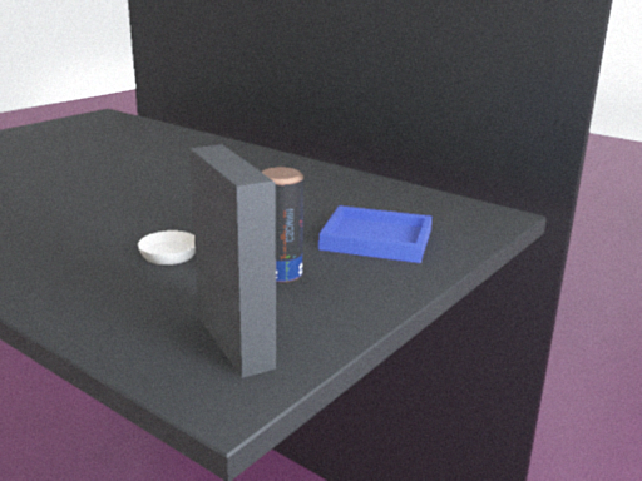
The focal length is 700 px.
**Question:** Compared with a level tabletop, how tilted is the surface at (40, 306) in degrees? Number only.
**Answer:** 0

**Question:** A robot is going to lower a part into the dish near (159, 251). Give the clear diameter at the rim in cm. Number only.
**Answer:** 7.3

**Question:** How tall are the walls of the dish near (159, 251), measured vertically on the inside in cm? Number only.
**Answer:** 1.3

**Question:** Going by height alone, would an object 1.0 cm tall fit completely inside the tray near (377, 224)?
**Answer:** Yep

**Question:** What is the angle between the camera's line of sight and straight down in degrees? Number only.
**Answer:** 66

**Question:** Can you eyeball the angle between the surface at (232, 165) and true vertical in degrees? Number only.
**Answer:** 90

